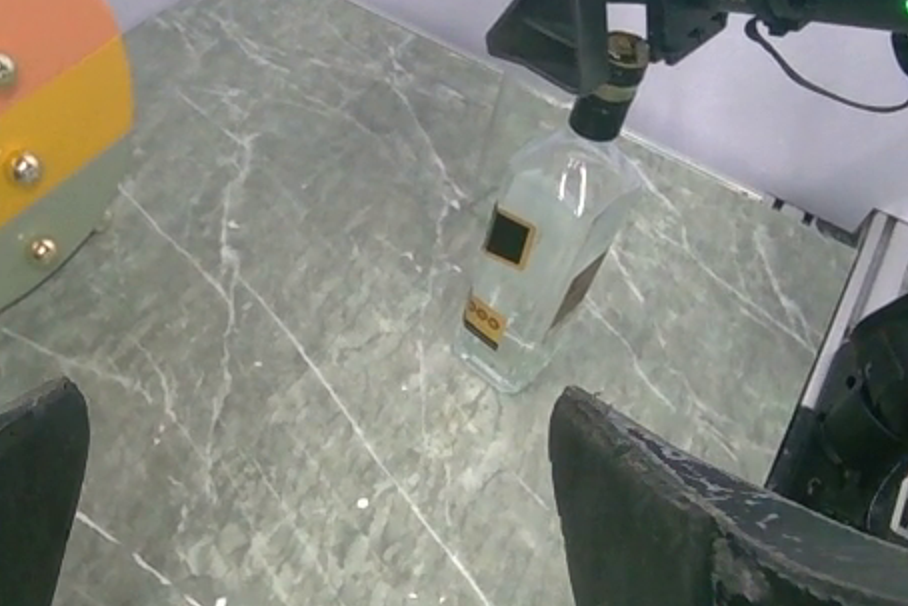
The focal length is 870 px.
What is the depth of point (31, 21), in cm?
50.6
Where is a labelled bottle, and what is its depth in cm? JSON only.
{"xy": [575, 185], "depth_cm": 50.6}
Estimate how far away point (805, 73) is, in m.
0.770
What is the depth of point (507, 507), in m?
0.582
